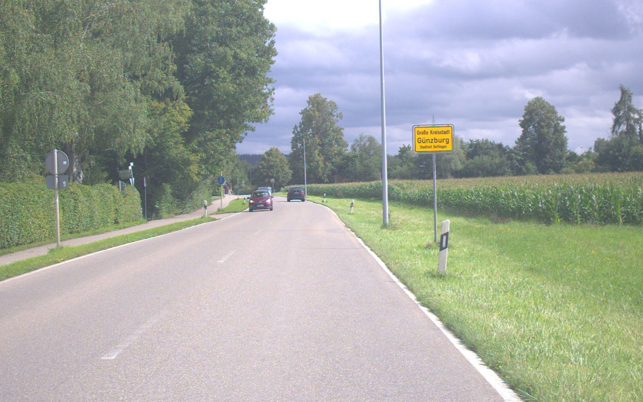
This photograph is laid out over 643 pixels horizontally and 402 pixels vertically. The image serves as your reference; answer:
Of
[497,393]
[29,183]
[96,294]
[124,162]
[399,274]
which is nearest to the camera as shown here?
[497,393]

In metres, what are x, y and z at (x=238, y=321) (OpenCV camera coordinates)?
(-0.91, 1.31, 12.84)

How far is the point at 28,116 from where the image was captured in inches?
1600

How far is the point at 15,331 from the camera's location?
12.1m

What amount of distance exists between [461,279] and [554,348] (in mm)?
7199

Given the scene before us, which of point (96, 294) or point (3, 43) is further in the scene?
point (3, 43)

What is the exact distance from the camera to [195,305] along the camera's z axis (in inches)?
572

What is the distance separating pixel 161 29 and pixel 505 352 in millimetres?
53768

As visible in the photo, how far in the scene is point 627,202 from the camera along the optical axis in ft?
144

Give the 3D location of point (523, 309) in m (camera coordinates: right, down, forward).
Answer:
(2.45, 1.31, 14.31)

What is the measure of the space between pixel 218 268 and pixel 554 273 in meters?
5.94

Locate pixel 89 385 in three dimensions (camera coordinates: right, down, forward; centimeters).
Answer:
(-172, 136, 873)

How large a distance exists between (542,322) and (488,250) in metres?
14.2

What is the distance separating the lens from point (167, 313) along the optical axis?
1349 centimetres

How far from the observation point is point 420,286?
1680 centimetres

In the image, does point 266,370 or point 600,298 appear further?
point 600,298

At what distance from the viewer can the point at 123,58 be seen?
5234 centimetres

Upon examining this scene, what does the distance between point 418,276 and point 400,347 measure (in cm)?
729

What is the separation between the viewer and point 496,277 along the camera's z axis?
1958 centimetres

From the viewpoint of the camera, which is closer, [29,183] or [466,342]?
[466,342]

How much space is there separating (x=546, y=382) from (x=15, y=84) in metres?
33.6

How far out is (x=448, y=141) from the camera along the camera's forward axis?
90.4 feet

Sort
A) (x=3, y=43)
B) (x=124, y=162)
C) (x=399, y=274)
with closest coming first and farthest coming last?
(x=399, y=274)
(x=3, y=43)
(x=124, y=162)
